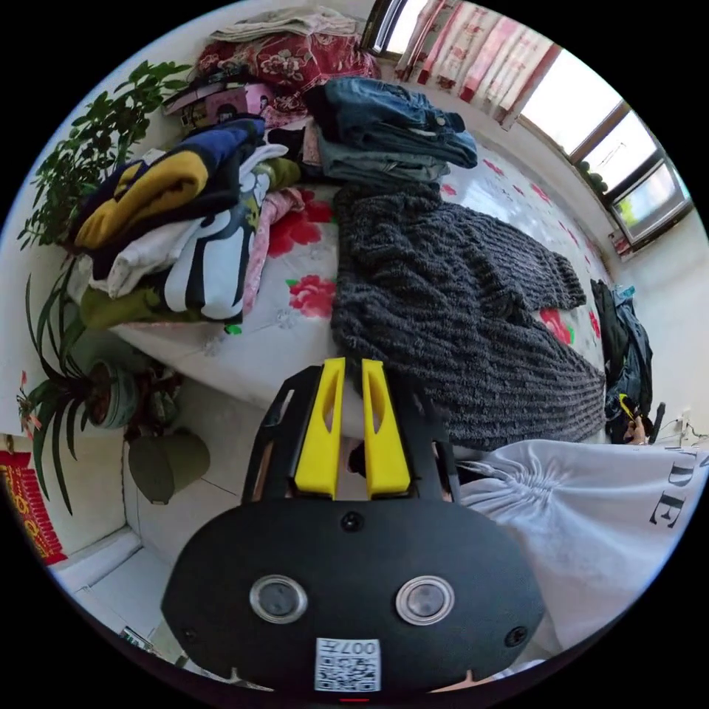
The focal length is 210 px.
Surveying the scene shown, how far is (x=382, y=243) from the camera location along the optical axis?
316 mm

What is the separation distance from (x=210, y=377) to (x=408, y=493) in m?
0.329

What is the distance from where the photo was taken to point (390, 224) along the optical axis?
325mm

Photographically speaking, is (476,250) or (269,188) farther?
(476,250)

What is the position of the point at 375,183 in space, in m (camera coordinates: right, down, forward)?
(0.042, -0.396, 0.364)

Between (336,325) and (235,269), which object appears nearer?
(235,269)

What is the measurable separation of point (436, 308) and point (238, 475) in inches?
48.96

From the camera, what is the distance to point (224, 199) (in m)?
0.134

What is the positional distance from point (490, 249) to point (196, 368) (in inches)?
26.53

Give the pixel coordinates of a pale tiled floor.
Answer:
(185,509)

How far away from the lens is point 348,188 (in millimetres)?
352

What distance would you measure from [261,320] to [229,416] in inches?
39.65

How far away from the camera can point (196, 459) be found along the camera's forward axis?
791mm

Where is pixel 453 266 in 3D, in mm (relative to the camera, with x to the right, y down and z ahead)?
(182, -177, 344)

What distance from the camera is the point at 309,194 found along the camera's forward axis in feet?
1.189

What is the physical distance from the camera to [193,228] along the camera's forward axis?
162mm

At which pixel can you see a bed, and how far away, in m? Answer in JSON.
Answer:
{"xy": [258, 354], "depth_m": 0.280}

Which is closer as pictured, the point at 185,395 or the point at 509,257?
the point at 509,257

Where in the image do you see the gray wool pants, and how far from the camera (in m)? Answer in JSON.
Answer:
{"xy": [443, 311], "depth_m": 0.314}

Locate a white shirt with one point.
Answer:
(614, 518)

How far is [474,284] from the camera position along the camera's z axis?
0.349 metres
